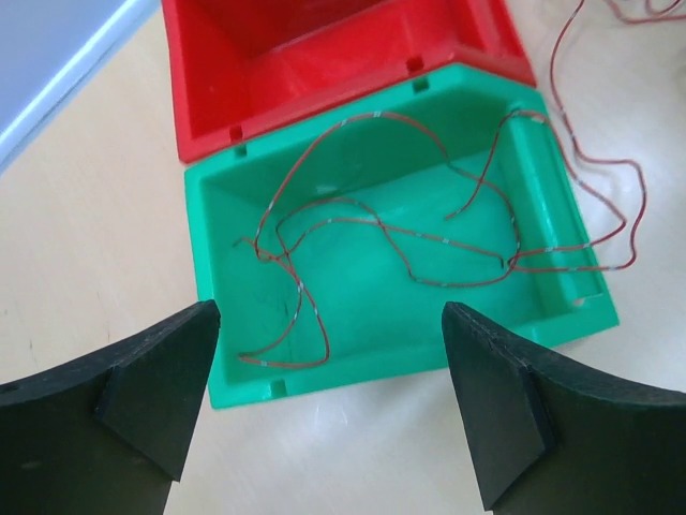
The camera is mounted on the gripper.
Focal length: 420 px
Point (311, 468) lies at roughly 24.9 cm from the camera.
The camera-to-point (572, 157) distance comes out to 22.8 cm.
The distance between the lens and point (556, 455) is 7.1 cm.
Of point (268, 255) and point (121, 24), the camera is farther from point (121, 24).
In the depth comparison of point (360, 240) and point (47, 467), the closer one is point (47, 467).
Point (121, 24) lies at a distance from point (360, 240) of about 29.4 cm.
